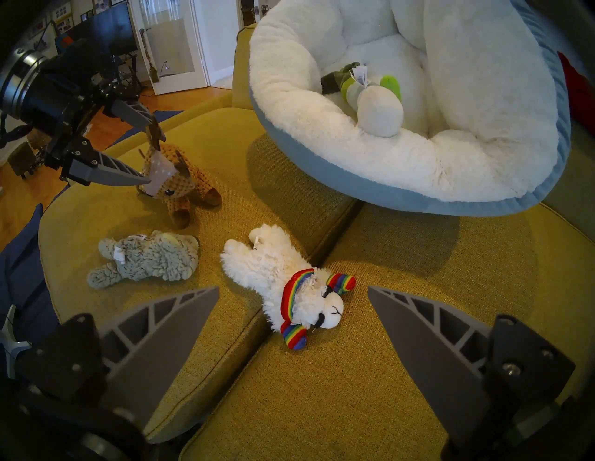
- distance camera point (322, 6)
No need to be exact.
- 0.34 m
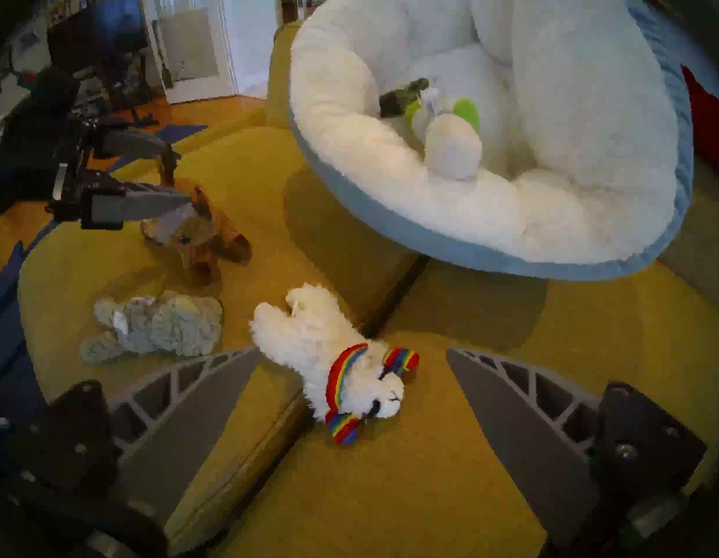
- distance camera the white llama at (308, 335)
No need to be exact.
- 0.26 m
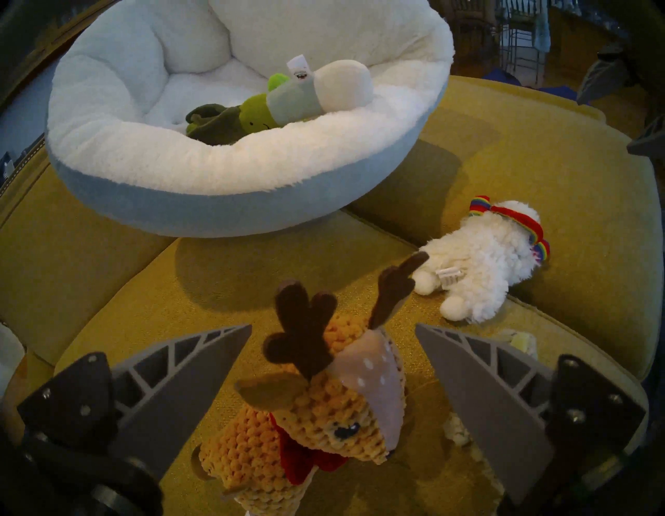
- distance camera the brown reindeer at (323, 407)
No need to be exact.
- 0.10 m
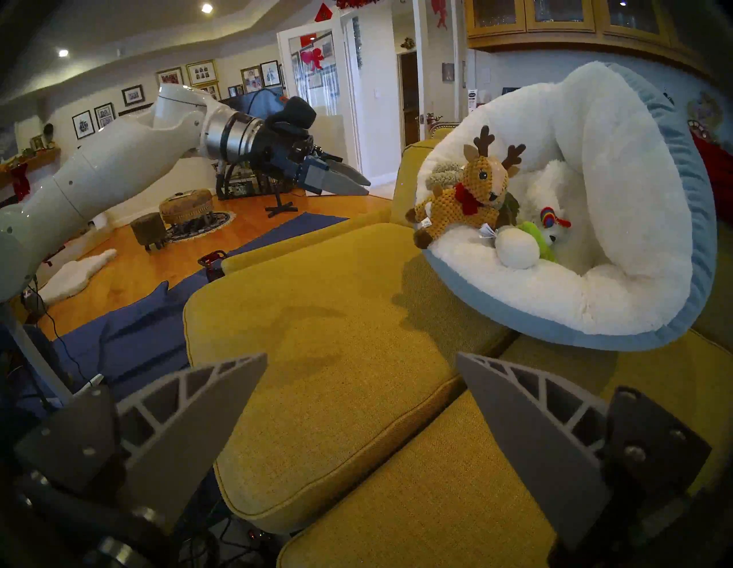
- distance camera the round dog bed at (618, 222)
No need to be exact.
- 0.28 m
